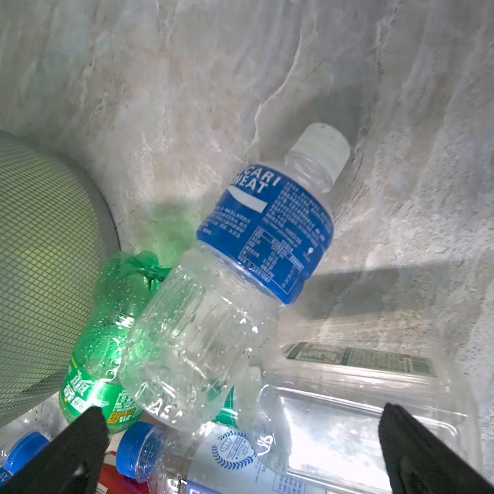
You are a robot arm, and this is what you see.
Robot self-check: advance 4 cm in gripper direction; still short of the green bottle at [106, 351]? Answer yes or no. yes
How far does the green bottle at [106, 351] sit to either side of the jaws (centimeters)? Tell me briefly. That's 8.2 cm left.
